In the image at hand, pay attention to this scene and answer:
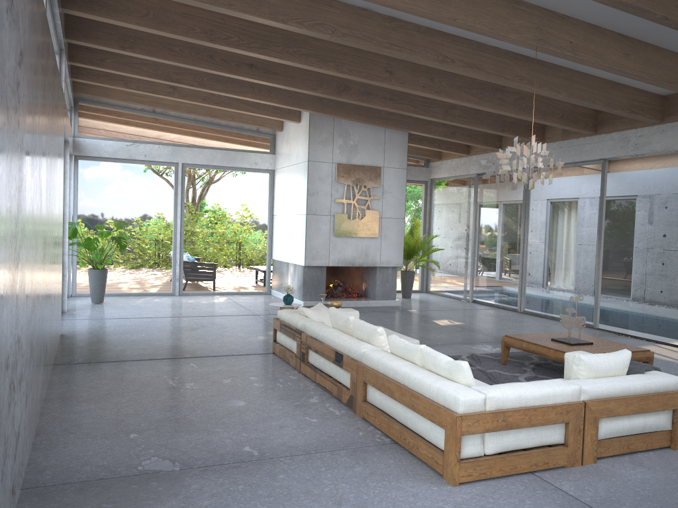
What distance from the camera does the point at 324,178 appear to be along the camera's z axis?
10.8 m

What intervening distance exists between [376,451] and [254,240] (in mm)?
8983

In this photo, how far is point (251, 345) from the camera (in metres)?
7.23

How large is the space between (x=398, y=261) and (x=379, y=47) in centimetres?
556

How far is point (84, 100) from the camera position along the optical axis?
11.1 m

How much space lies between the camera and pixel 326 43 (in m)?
7.52

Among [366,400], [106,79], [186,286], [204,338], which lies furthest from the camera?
[186,286]

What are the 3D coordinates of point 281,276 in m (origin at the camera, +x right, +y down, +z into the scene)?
(-1.18, 0.47, 12.07)

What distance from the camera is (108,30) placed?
24.9ft

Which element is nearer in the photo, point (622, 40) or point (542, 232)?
point (622, 40)

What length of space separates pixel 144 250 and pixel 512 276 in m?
7.28

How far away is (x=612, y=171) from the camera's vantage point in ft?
47.4

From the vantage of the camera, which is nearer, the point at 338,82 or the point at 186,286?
the point at 338,82

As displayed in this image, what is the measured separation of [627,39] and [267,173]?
777 centimetres

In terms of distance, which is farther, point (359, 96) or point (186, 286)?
point (186, 286)

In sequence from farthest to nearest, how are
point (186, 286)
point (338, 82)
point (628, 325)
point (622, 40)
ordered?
point (186, 286) → point (628, 325) → point (338, 82) → point (622, 40)

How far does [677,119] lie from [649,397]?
219 inches

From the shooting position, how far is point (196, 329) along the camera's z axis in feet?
27.0

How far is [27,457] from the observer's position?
11.6 ft

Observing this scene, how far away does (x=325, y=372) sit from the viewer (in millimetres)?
5405

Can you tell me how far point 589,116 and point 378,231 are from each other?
4129mm

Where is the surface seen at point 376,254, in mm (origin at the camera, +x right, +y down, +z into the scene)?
(718, 6, 11274)

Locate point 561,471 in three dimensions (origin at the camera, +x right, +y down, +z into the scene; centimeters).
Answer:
(140, 137, 370)
